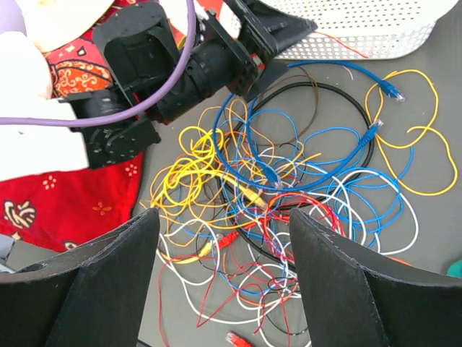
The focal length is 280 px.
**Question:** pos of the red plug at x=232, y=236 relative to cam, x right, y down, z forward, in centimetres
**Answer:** (0.2, 9.3, 43.4)

